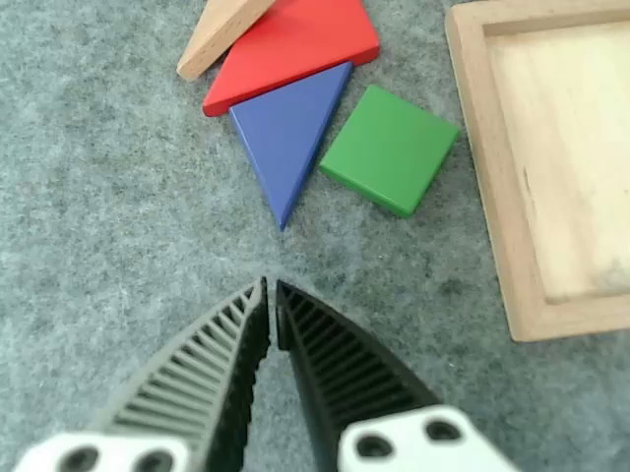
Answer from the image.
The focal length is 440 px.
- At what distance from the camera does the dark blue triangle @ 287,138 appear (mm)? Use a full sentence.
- The distance from the camera to the dark blue triangle @ 287,138 is 149mm.
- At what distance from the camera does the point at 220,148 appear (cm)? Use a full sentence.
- Looking through the camera, the point at 220,148 is about 15.7cm away.
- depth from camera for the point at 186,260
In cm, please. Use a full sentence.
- From where the picture was taken, the point at 186,260 is about 14.7cm away.
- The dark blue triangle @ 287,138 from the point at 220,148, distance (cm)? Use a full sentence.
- A straight line from the dark blue triangle @ 287,138 to the point at 220,148 would be 2.6cm long.
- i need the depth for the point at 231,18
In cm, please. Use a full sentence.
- The camera sees the point at 231,18 at a depth of 14.9cm.
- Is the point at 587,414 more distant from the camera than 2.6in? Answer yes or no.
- yes
